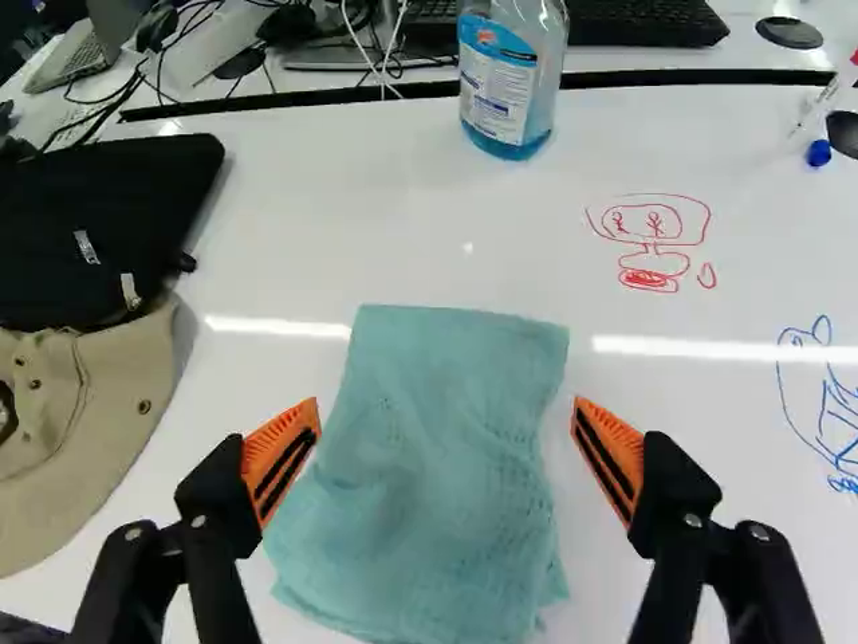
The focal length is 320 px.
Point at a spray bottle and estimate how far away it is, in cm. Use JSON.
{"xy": [511, 79], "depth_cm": 29.5}
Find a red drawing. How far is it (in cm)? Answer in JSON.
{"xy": [652, 238], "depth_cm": 30.6}
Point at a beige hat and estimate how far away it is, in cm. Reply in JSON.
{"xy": [87, 417], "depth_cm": 27.2}
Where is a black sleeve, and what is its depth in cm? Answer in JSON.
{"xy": [107, 228], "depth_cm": 31.6}
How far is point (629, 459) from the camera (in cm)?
12.5
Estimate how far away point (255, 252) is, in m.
0.346
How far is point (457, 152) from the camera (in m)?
0.382
